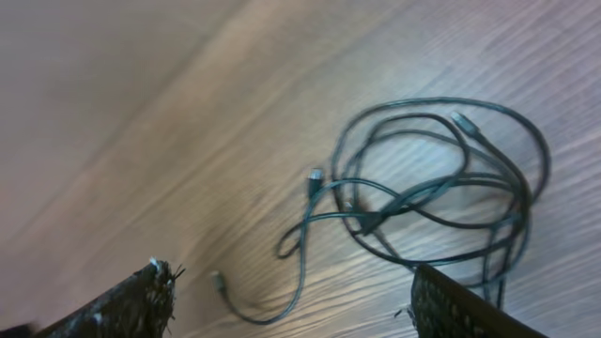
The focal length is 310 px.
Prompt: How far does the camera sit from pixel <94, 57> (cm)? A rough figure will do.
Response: 41

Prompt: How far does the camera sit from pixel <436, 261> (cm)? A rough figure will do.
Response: 31

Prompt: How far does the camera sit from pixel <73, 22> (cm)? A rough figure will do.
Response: 36

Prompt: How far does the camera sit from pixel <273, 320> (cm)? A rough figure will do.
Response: 39

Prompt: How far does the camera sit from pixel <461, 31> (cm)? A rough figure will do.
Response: 30

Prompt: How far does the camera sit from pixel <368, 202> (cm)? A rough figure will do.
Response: 34

